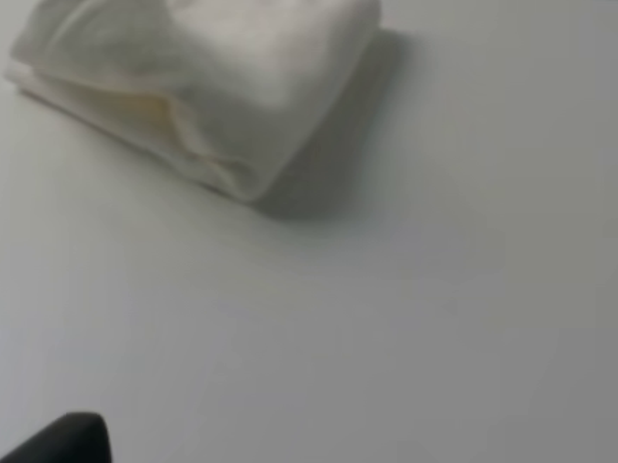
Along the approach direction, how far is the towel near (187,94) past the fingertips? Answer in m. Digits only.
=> 0.339
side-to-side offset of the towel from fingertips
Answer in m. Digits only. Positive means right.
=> -0.111
